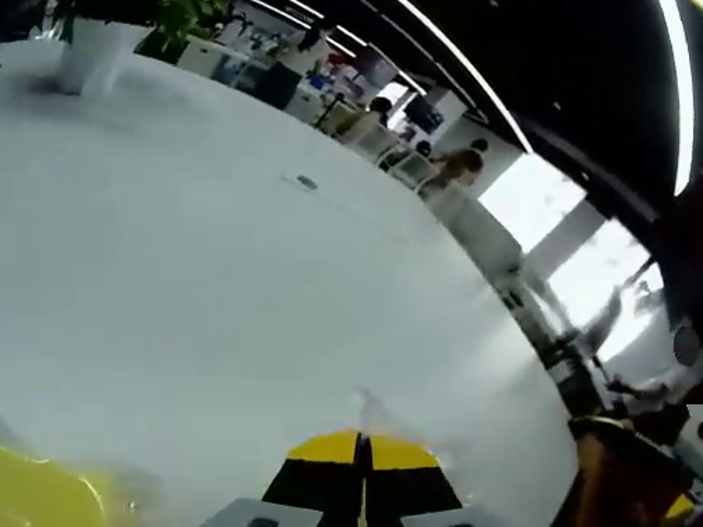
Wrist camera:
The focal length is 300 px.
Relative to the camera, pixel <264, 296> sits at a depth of 23 centimetres.
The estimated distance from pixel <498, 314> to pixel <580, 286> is 408 centimetres.
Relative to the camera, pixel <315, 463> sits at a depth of 7 centimetres.
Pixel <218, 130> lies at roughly 43 centimetres from the camera.
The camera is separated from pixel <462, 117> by 566 centimetres.
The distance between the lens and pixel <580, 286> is 343 centimetres.
